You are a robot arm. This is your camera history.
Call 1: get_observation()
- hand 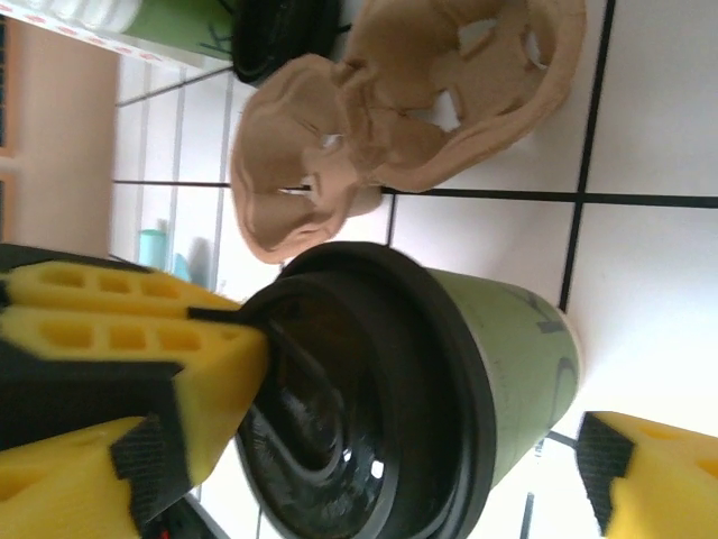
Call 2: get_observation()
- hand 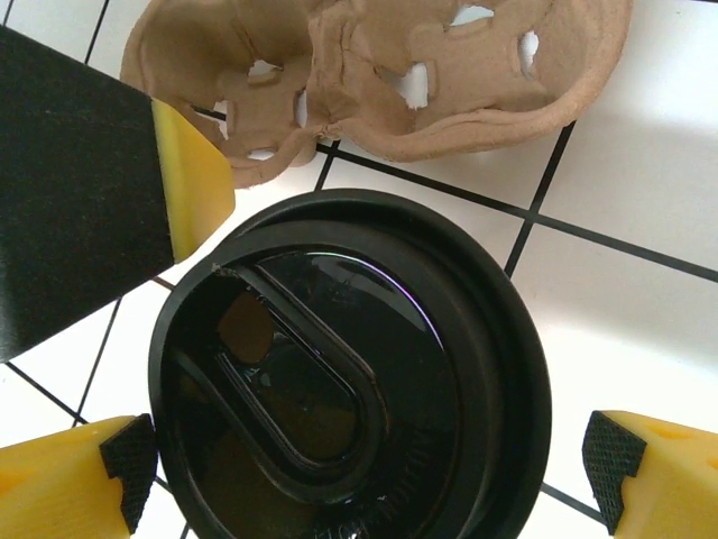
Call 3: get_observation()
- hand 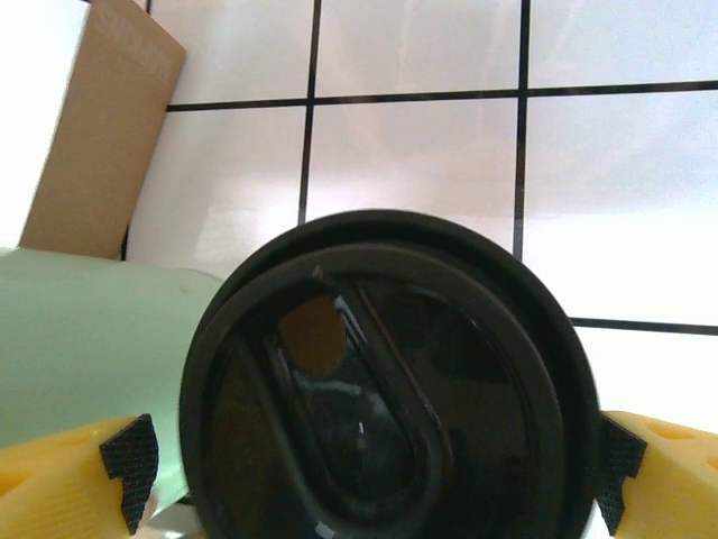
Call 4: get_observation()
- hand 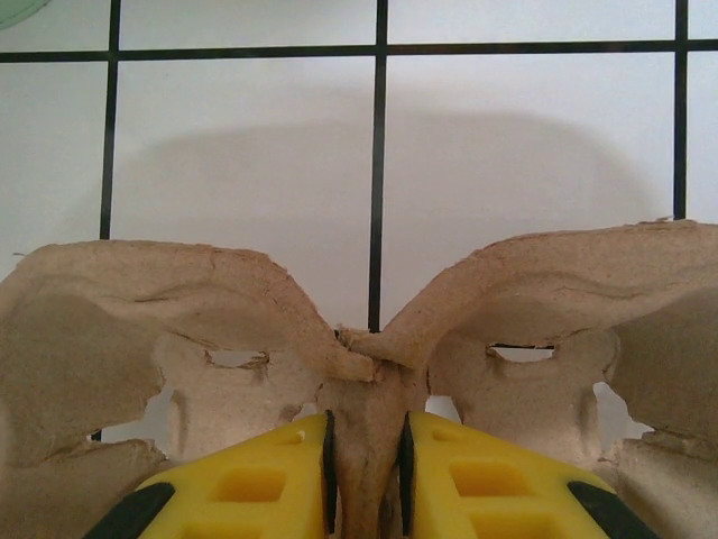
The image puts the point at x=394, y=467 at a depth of 89 mm.
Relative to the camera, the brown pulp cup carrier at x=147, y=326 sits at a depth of 102 mm.
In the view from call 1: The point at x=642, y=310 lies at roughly 164 mm from the camera.
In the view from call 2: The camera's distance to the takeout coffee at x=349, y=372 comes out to 79 mm.
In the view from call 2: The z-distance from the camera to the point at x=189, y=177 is 99 mm.
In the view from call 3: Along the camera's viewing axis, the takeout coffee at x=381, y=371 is 79 mm out.
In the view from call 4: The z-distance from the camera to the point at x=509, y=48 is 151 mm.
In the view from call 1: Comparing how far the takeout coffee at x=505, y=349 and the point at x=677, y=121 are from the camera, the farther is the point at x=677, y=121.
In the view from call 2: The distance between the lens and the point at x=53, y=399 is 278 mm.
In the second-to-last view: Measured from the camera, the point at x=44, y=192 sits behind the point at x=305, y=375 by 99 mm.
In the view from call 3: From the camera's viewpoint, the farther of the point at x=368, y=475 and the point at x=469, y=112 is the point at x=469, y=112.
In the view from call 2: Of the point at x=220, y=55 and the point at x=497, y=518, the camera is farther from the point at x=220, y=55.
